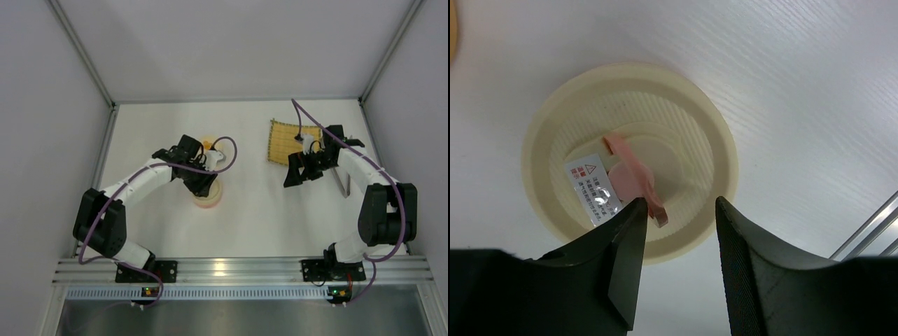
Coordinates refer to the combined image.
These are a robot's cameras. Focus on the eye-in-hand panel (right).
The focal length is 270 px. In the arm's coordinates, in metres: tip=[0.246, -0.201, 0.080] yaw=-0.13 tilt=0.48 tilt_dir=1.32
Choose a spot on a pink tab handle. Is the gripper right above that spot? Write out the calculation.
Pink tab handle: pixel (633, 180)
Going straight down, the gripper lands at: (676, 176)
Gap right in the picture ≈ -0.026 m
Gap up in the picture ≈ 0.006 m
Picture right, in the arm's axes = (cos(yaw), sin(yaw)) = (cos(-0.13), sin(-0.13)) = (0.992, -0.130)
Picture up, in the arm's axes = (-sin(yaw), cos(yaw)) = (0.130, 0.992)
Move = gap right · picture right + gap up · picture up = -0.026 · (0.992, -0.130) + 0.006 · (0.130, 0.992) = (-0.025, 0.009) m
Target = tip + move = (0.246, -0.201) + (-0.025, 0.009) = (0.221, -0.192) m
Length of the move = √((-0.025)² + 0.009²) = 0.027 m
Lined up (within 0.02 m)? 0.027 ≥ 0.02, so no
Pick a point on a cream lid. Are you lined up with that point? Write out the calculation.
Cream lid: pixel (667, 166)
Going straight down, the gripper lands at: (676, 176)
Gap right in the picture ≈ -0.006 m
Gap up in the picture ≈ 0.006 m
Picture right, in the arm's axes = (cos(yaw), sin(yaw)) = (cos(-0.13), sin(-0.13)) = (0.992, -0.130)
Picture up, in the arm's axes = (-sin(yaw), cos(yaw)) = (0.130, 0.992)
Move = gap right · picture right + gap up · picture up = -0.006 · (0.992, -0.130) + 0.006 · (0.130, 0.992) = (-0.005, 0.007) m
Target = tip + move = (0.246, -0.201) + (-0.005, 0.007) = (0.241, -0.194) m
Length of the move = √((-0.005)² + 0.007²) = 0.009 m
Lined up (within 0.02 m)? 0.009 < 0.02, so yes
